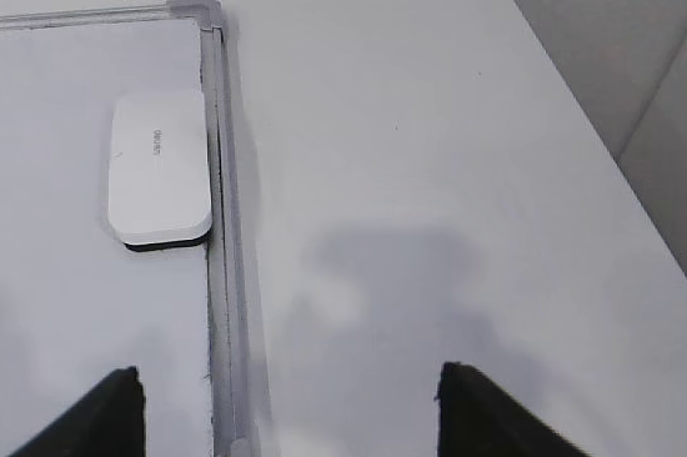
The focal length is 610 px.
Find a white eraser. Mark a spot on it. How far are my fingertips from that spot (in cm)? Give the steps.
Where the fingertips would meet: pixel (289, 405), depth ≈ 12.1 cm
White eraser: pixel (160, 192), depth ≈ 36.9 cm
Ahead = object depth - fingertip depth = 36.9 - 12.1 = 24.8 cm
Right of the fingertips ≈ -8.0 cm
Down from the fingertips ≈ -7.6 cm
Total distance = sqrt(ahead^2 + right^2 + down^2) = sqrt(24.8^2 + (-8.0)^2 + (-7.6)^2) = 27.1 cm
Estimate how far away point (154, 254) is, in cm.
38.3
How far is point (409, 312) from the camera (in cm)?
36.5
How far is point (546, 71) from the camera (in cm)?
50.4
